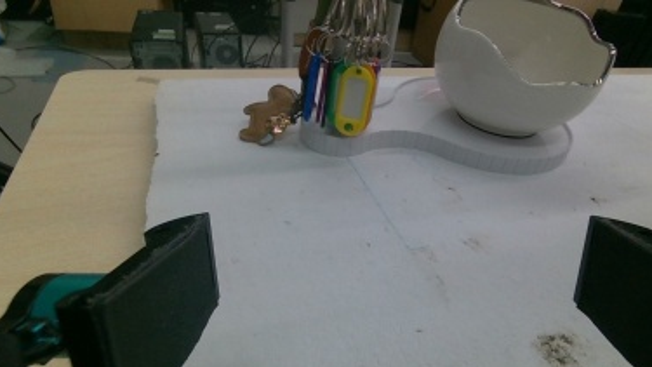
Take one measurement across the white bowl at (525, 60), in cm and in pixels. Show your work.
Real size ≈ 13.3 cm
Opposite edges: (435, 68), (609, 68)
Apparent size = 609 - 435 = 174 px
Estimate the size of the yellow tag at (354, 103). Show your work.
Real size ≈ 4.8 cm
Opposite edges: (351, 135), (358, 66)
Apparent size = √((358 - 351)² + (135 - 66)²) = 69 px
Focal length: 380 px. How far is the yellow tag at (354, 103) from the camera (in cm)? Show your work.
Distance = focal length × real size / apparent size = 380 × 4.8 / 69 = 26.4 cm
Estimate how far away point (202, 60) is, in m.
1.509
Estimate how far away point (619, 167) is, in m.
0.335
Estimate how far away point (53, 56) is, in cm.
189.6
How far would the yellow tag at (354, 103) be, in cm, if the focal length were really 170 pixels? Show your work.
Distance = focal length × real size / apparent size = 170 × 4.8 / 69 = 11.8 cm
